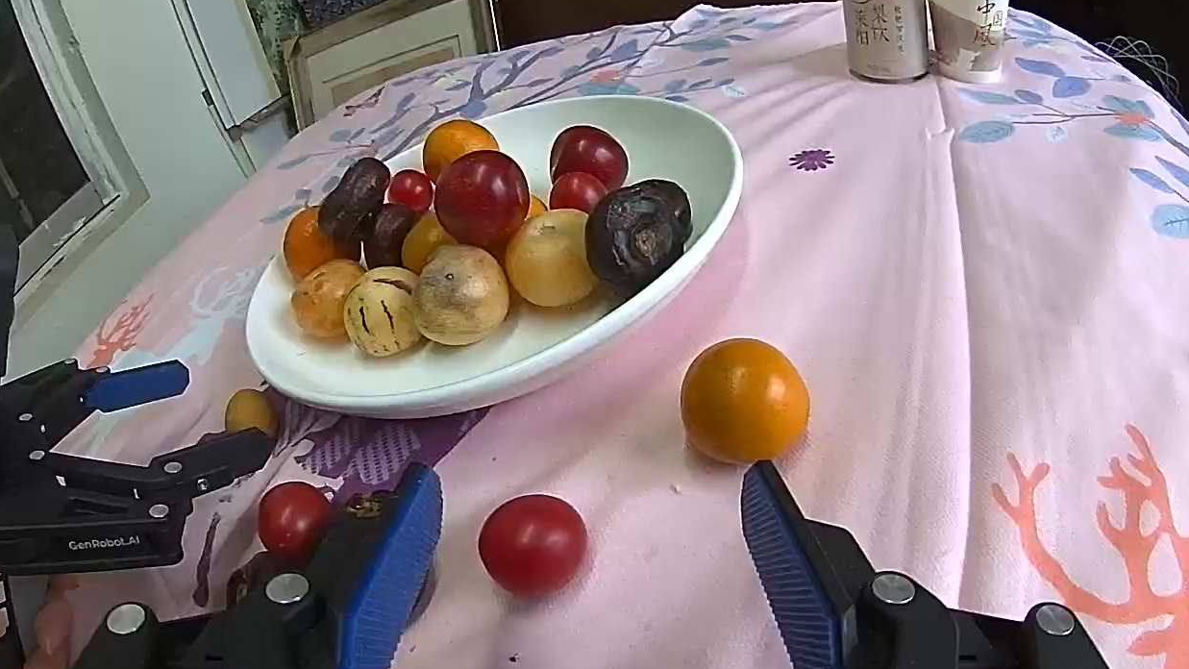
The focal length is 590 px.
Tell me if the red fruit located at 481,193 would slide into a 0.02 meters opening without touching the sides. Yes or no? no
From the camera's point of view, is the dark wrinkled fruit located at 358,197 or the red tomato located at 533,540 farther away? Comparing how far the red tomato located at 533,540 and the dark wrinkled fruit located at 358,197 are from the camera, the farther is the dark wrinkled fruit.
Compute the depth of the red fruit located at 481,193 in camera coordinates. Looking through the camera, the red fruit located at 481,193 is about 0.222 meters away.
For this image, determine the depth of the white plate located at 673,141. From the lens, the white plate located at 673,141 is about 0.303 meters away.
